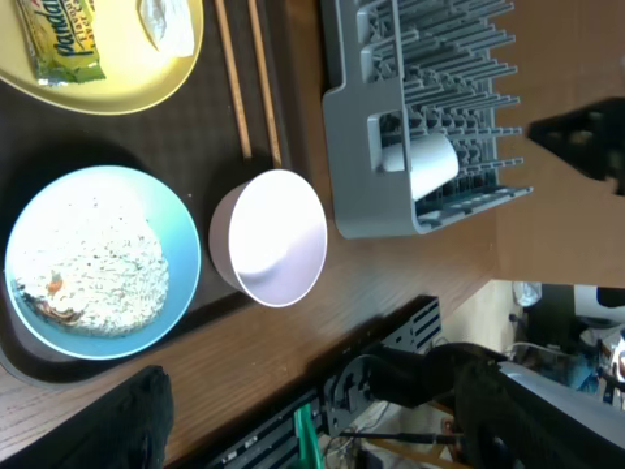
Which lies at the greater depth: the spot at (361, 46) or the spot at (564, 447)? spot at (361, 46)
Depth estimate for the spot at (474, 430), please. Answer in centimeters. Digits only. 8.7
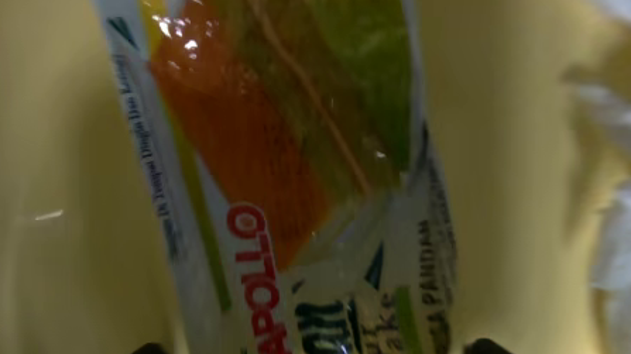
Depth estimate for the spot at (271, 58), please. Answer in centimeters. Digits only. 7.6
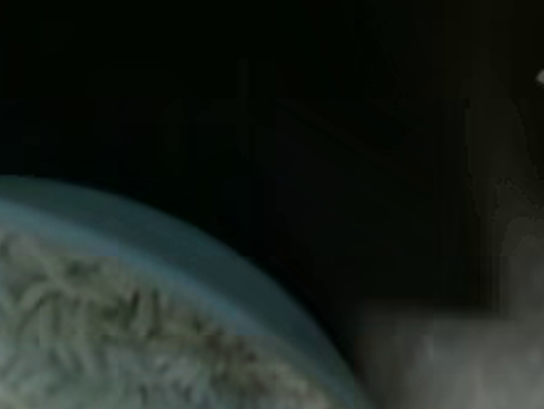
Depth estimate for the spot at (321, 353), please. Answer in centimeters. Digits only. 10.9
